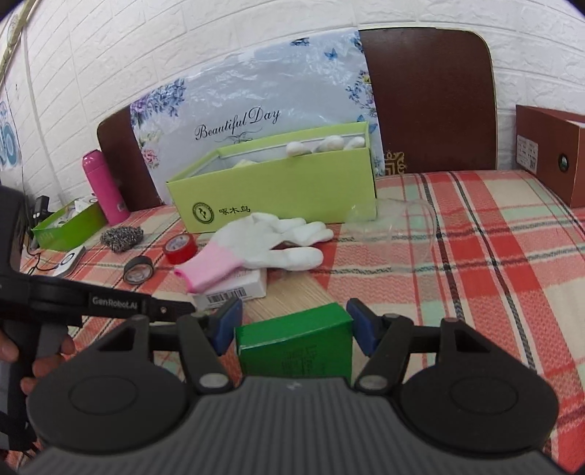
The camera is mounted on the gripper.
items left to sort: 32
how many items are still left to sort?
There are 32 items left to sort.
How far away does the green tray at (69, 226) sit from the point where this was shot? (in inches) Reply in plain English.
From the lens, the green tray at (69, 226) is about 19.1 inches away.
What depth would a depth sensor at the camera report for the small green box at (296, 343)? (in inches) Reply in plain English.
The z-distance from the camera to the small green box at (296, 343) is 4.2 inches.
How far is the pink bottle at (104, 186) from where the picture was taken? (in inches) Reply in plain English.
The pink bottle at (104, 186) has a depth from the camera of 21.1 inches.
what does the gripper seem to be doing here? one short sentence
It seems to be holding or grasping a green object over a cluttered table.
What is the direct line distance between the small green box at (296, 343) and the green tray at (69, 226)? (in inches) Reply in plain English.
The 3D distance between the small green box at (296, 343) and the green tray at (69, 226) comes to 25.8 inches.
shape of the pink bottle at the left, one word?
cylindrical
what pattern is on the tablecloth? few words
multicolored stripes
